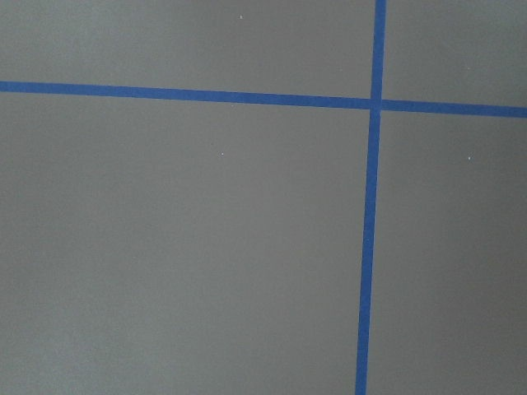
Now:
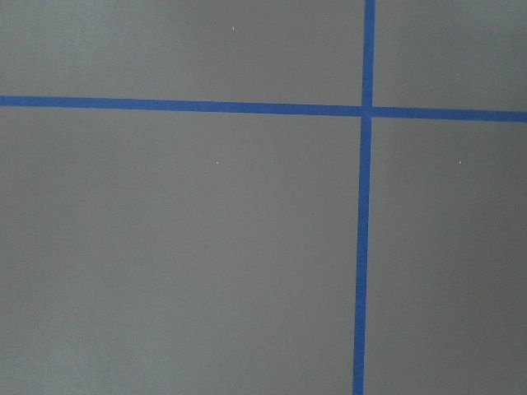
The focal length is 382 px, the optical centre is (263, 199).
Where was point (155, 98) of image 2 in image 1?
[160, 87]
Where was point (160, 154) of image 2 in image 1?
[164, 144]
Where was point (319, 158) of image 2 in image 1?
[326, 151]
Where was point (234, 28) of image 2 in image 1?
[242, 17]
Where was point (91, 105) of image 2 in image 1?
[95, 93]
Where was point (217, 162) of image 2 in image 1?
[223, 153]
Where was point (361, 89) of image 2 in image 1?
[371, 81]
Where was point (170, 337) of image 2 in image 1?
[171, 330]
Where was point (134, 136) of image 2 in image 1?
[138, 125]
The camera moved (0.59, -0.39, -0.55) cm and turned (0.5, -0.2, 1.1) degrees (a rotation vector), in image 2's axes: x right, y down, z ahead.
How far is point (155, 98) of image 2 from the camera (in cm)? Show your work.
In image 1: (160, 87)
Lens distortion: small
Corrected for the turn = (160, 87) rotated by (-0.5, 0.2, -1.1) degrees = (160, 93)
Shift in x = 160 - 155 = 5 px, too small to triangulate
Depth: about 36.3 cm
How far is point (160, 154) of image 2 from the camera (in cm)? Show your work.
In image 1: (164, 144)
Lens distortion: small
Corrected for the turn = (164, 144) rotated by (-0.5, 0.2, -1.1) degrees = (165, 149)
Shift in x = 165 - 160 = 5 px, too small to triangulate
Depth: about 36.3 cm
